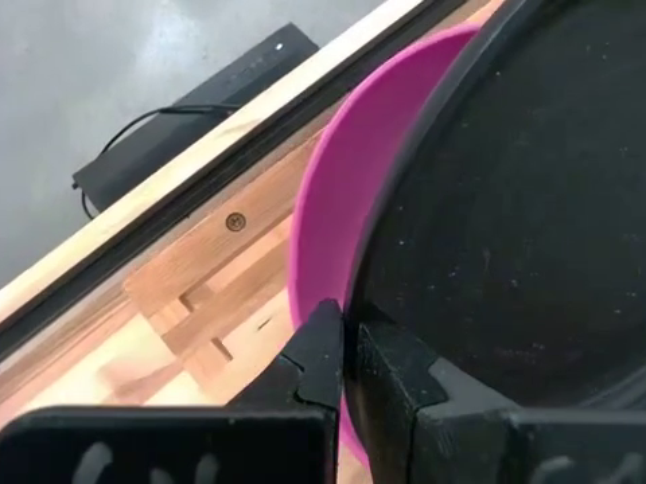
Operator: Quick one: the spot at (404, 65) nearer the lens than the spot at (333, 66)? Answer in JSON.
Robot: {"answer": true}
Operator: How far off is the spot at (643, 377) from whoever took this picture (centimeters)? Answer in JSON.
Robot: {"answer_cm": 16.8}
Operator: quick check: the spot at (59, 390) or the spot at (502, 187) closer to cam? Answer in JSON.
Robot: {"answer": "spot at (502, 187)"}
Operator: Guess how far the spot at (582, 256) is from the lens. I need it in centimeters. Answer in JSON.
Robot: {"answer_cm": 14.0}
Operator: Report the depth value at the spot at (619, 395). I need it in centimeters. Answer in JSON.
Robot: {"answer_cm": 16.6}
